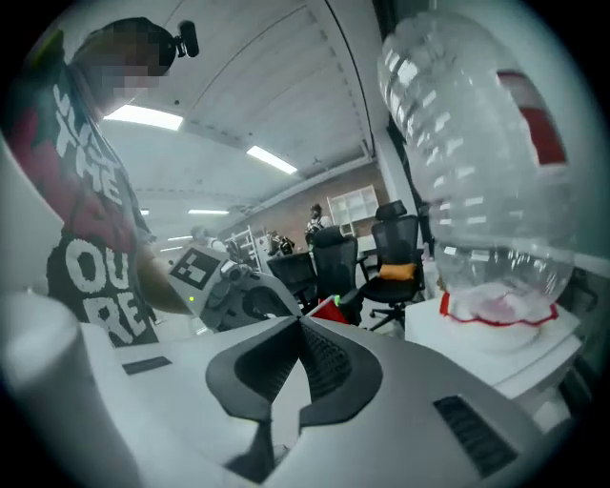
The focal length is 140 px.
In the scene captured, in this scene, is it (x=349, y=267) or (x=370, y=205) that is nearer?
(x=349, y=267)

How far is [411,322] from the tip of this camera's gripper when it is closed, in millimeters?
334

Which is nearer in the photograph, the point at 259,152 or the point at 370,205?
the point at 259,152

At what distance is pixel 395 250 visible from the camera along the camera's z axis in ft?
4.43

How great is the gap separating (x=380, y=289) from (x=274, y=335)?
134.7 centimetres

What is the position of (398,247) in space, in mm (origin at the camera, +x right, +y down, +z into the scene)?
(962, 41, 1317)

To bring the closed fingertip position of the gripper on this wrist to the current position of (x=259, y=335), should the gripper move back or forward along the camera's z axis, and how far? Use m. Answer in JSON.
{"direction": "back", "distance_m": 0.031}

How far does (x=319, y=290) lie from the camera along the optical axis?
1465mm

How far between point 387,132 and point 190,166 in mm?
3487

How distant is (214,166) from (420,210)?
3.58 metres

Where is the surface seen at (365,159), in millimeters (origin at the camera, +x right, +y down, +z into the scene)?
(1358, -1872, 2809)

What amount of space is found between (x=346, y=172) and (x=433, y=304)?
3.68 meters

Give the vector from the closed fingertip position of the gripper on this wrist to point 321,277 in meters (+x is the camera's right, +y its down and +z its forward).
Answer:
(0.180, 0.299, 1.327)

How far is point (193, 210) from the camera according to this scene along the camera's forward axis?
3.04 meters

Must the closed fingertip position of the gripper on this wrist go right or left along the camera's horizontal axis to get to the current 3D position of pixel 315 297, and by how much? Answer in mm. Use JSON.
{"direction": "right", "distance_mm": 117}

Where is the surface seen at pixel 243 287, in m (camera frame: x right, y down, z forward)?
(-0.089, 0.064, 0.194)

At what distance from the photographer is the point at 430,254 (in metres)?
1.69

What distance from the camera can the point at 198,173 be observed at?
7.444 feet

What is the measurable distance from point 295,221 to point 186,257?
3.99 meters

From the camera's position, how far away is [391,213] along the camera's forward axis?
1377mm

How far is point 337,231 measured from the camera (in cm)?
124.1

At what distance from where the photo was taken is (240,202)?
4029 mm

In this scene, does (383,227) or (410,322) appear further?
(383,227)

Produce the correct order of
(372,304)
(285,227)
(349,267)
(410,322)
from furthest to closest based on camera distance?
(285,227), (372,304), (349,267), (410,322)

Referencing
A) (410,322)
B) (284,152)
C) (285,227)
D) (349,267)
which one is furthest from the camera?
(285,227)

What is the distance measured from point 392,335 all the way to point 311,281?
98.6cm

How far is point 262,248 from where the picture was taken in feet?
13.74
